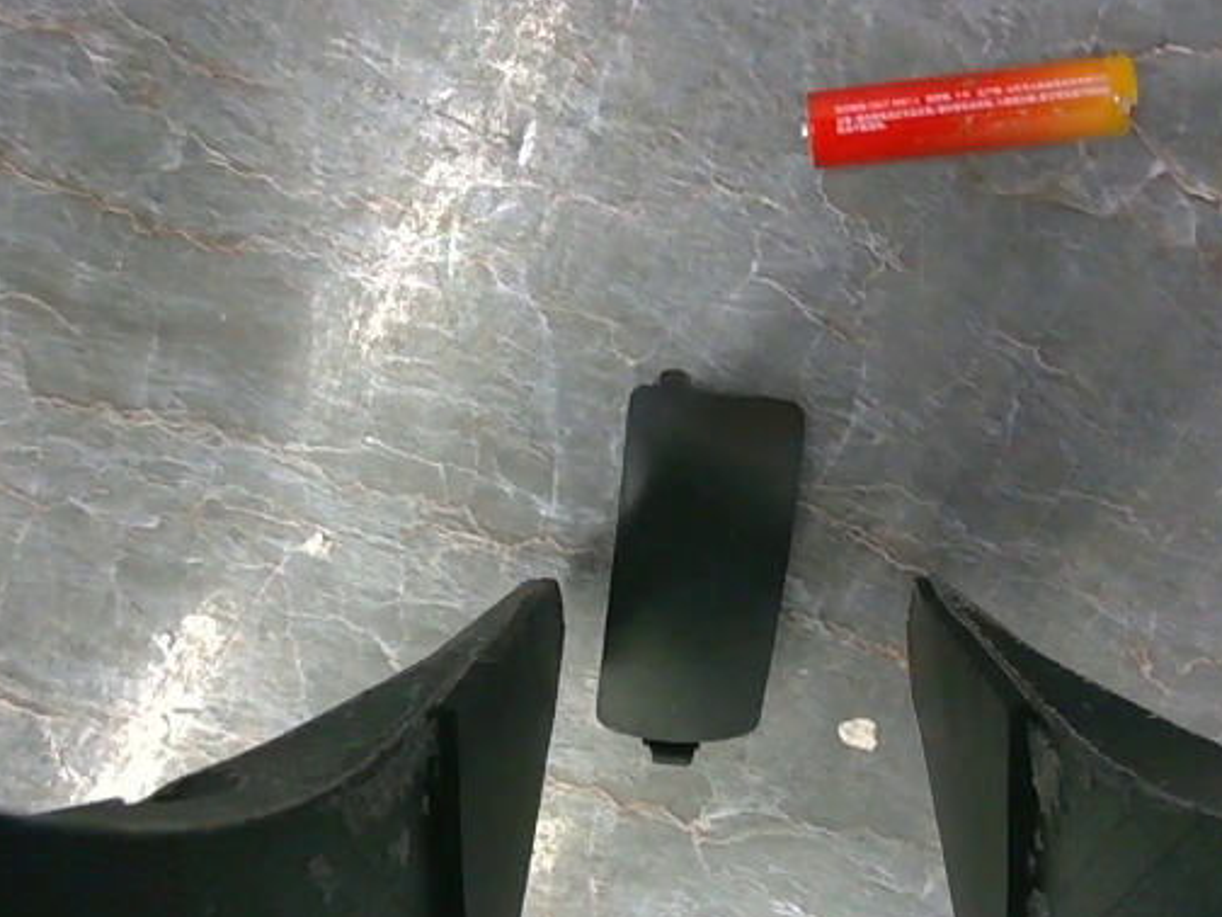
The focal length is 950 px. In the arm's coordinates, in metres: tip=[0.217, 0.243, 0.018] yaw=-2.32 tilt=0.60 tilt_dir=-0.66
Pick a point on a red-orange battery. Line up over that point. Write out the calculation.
Red-orange battery: pixel (1026, 107)
Where the gripper would land: (731, 599)
Error right in the image ≈ 0.039 m
Error up in the image ≈ 0.072 m
Image right, in the arm's axes = (cos(yaw), sin(yaw)) = (cos(-2.32), sin(-2.32)) = (-0.681, -0.732)
Image up, in the arm's axes = (-sin(yaw), cos(yaw)) = (0.732, -0.681)
Move = error right * image right + error up * image up = 0.039 * (-0.681, -0.732) + 0.072 * (0.732, -0.681) = (0.026, -0.078) m
Goal = tip + move = (0.217, 0.243) + (0.026, -0.078) = (0.243, 0.165) m
Length of the move = sqrt(0.026^2 + (-0.078)^2) = 0.082 m
Lined up to begin with (within 0.02 m)? 0.082 >= 0.02, so no
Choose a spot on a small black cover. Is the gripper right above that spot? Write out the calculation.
Small black cover: pixel (714, 462)
Where the gripper would land: (731, 599)
Error right in the image ≈ -0.002 m
Error up in the image ≈ 0.023 m
Image right, in the arm's axes = (cos(yaw), sin(yaw)) = (cos(-2.32), sin(-2.32)) = (-0.681, -0.732)
Image up, in the arm's axes = (-sin(yaw), cos(yaw)) = (0.732, -0.681)
Move = error right * image right + error up * image up = -0.002 * (-0.681, -0.732) + 0.023 * (0.732, -0.681) = (0.018, -0.014) m
Goal = tip + move = (0.217, 0.243) + (0.018, -0.014) = (0.235, 0.229) m
Length of the move = sqrt(0.018^2 + (-0.014)^2) = 0.023 m
Lined up (within 0.02 m)? 0.023 >= 0.02, so no
